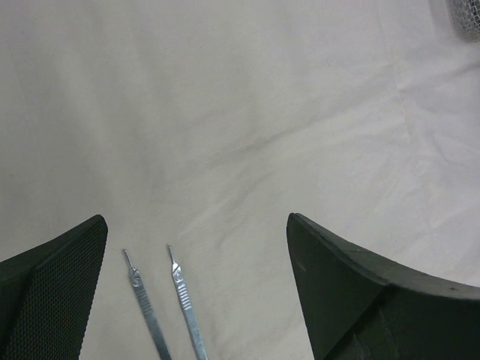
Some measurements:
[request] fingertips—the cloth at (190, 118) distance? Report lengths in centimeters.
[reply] My estimate: 14.9 centimeters.
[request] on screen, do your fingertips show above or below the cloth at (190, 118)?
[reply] The fingertips appear below the cloth at (190, 118) in the image.
